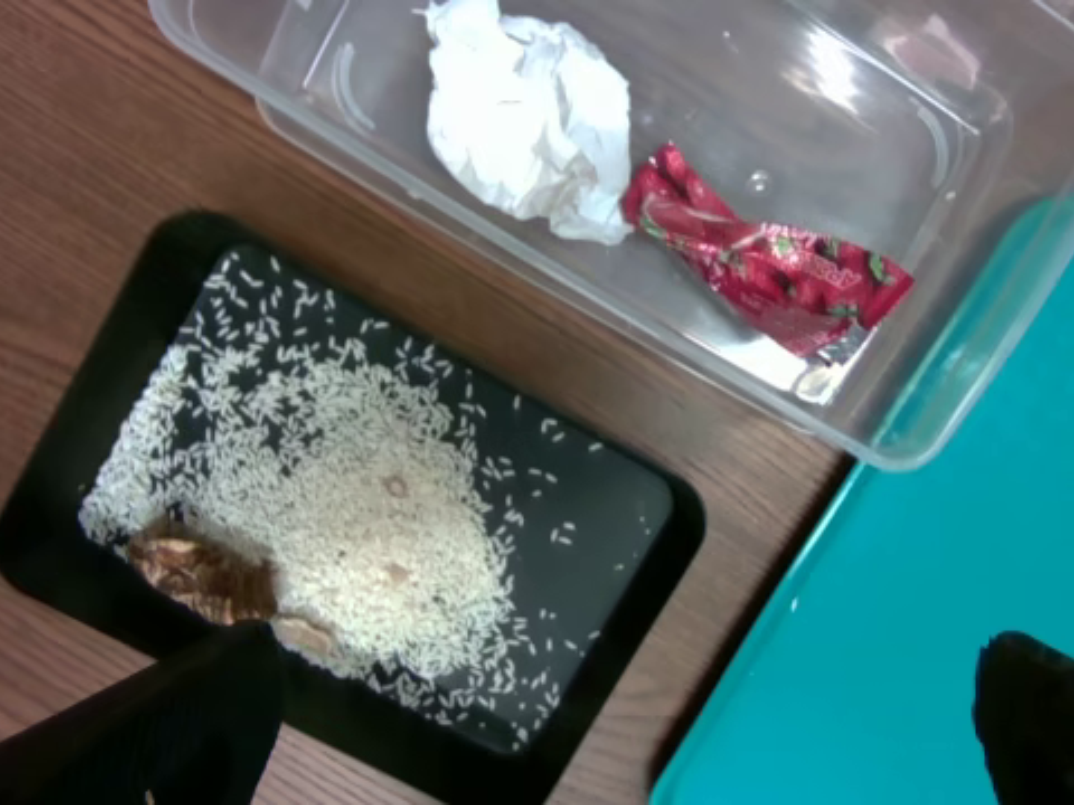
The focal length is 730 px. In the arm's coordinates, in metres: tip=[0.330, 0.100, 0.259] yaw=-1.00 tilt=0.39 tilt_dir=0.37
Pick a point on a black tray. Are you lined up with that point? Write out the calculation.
Black tray: pixel (603, 580)
Where the gripper would land: (588, 432)
Offset right in the image ≈ 0.007 m
Offset up in the image ≈ -0.075 m
Image right, in the arm's axes = (cos(yaw), sin(yaw)) = (cos(-1.00), sin(-1.00)) = (0.540, -0.841)
Image up, in the arm's axes = (-sin(yaw), cos(yaw)) = (0.841, 0.540)
Move = offset right · image right + offset up · image up = 0.007 · (0.540, -0.841) + (-0.075) · (0.841, 0.540) = (-0.059, -0.046) m
New position = tip + move = (0.330, 0.100) + (-0.059, -0.046) = (0.271, 0.054) m
Distance to move = √((-0.059)² + (-0.046)²) = 0.075 m
Lined up (within 0.02 m)? 0.075 ≥ 0.02, so no
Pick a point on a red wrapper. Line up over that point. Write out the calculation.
Red wrapper: pixel (806, 287)
Where the gripper would land: (588, 432)
Offset right in the image ≈ 0.090 m
Offset up in the image ≈ 0.068 m
Image right, in the arm's axes = (cos(yaw), sin(yaw)) = (cos(-1.00), sin(-1.00)) = (0.540, -0.841)
Image up, in the arm's axes = (-sin(yaw), cos(yaw)) = (0.841, 0.540)
Move = offset right · image right + offset up · image up = 0.090 · (0.540, -0.841) + 0.068 · (0.841, 0.540) = (0.106, -0.039) m
New position = tip + move = (0.330, 0.100) + (0.106, -0.039) = (0.436, 0.061) m
Distance to move = √(0.106² + (-0.039)²) = 0.113 m
Lined up before the move (within 0.02 m)? 0.113 ≥ 0.02, so no
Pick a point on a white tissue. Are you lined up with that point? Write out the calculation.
White tissue: pixel (529, 110)
Where the gripper would land: (588, 432)
Offset right in the image ≈ -0.027 m
Offset up in the image ≈ 0.141 m
Image right, in the arm's axes = (cos(yaw), sin(yaw)) = (cos(-1.00), sin(-1.00)) = (0.540, -0.841)
Image up, in the arm's axes = (-sin(yaw), cos(yaw)) = (0.841, 0.540)
Move = offset right · image right + offset up · image up = -0.027 · (0.540, -0.841) + 0.141 · (0.841, 0.540) = (0.104, 0.099) m
New position = tip + move = (0.330, 0.100) + (0.104, 0.099) = (0.434, 0.199) m
Distance to move = √(0.104² + 0.099²) = 0.144 m
Lined up (within 0.02 m)? 0.144 ≥ 0.02, so no
